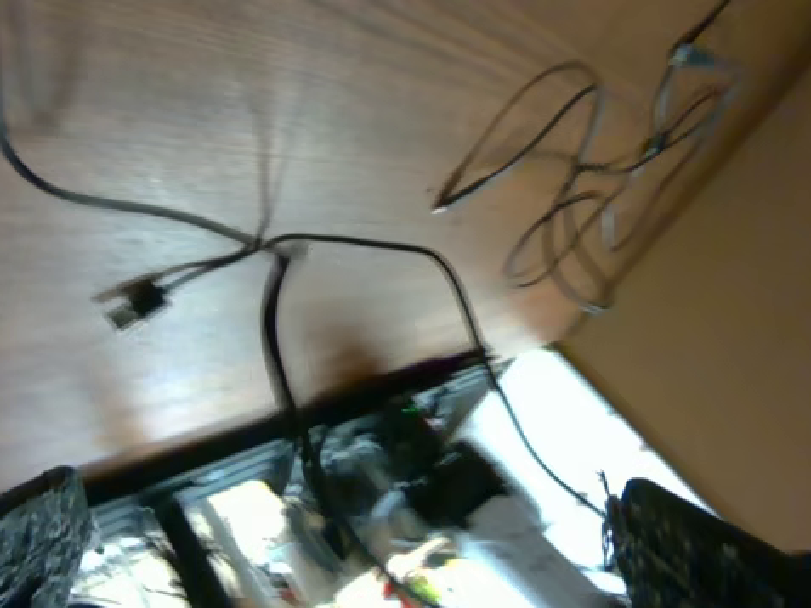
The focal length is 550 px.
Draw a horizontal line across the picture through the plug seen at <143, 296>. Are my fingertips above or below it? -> below
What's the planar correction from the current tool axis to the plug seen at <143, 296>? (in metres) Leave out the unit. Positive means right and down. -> [-0.111, 0.047]
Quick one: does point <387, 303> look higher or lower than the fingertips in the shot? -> higher
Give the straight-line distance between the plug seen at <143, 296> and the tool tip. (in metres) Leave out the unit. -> 0.220
